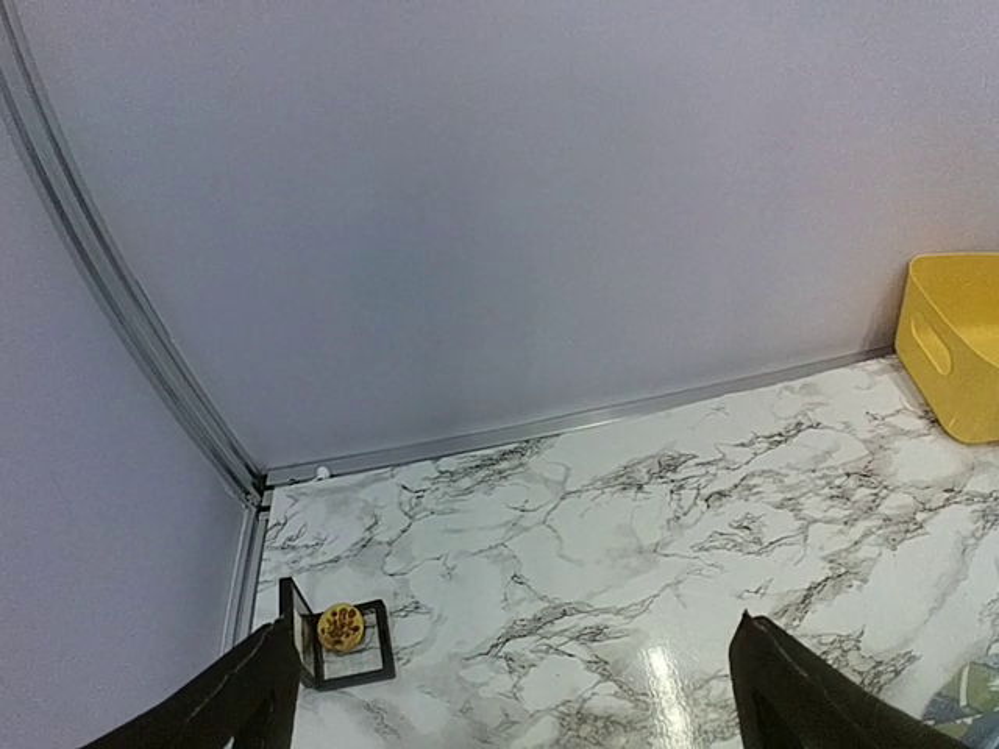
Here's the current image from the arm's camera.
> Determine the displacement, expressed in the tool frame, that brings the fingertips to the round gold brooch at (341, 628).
140mm left, 256mm down, 206mm forward
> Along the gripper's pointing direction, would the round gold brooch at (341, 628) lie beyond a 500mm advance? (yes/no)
no
